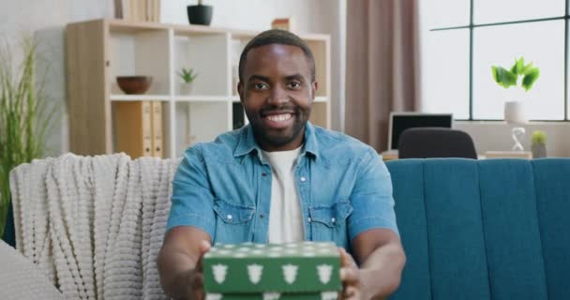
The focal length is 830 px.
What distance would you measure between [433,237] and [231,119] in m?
2.80

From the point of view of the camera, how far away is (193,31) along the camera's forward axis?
14.9ft

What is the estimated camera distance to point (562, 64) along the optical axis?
5.29 metres

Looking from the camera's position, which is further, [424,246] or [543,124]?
[543,124]

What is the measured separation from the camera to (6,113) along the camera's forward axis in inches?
149

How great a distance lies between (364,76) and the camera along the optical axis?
5.83 metres

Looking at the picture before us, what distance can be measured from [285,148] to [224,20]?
3442 millimetres

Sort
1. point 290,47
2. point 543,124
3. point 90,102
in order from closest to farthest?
point 290,47
point 90,102
point 543,124

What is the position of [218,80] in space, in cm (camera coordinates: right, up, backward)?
(-38, 40, -473)

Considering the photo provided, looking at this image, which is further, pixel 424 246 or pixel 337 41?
pixel 337 41

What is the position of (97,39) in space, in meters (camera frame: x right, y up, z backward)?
(-0.92, 0.54, -4.07)

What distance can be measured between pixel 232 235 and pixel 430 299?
1.76 feet

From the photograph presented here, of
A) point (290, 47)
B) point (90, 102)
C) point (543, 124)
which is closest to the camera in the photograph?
point (290, 47)

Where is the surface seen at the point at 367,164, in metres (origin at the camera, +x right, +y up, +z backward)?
(0.18, -0.03, -1.83)

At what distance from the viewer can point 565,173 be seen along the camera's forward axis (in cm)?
201

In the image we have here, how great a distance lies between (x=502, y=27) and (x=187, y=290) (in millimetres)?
4611

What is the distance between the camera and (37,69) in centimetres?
419

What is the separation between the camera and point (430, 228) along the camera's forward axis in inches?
79.0

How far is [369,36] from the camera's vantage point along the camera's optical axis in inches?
225

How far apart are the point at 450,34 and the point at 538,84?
0.70 meters

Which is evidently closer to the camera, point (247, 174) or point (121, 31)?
point (247, 174)

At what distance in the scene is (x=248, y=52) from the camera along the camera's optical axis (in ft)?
6.00

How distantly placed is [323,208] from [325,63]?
3461mm
